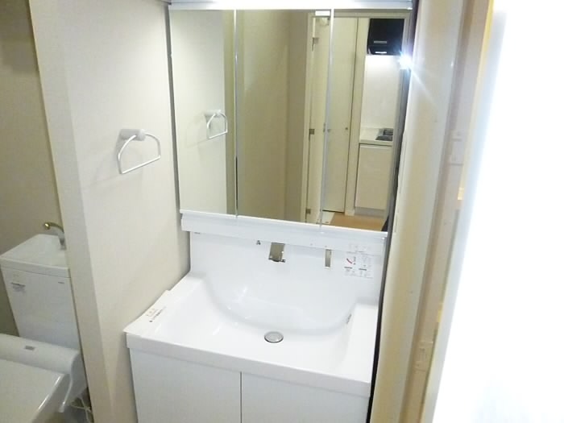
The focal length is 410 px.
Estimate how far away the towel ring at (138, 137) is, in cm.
117.2
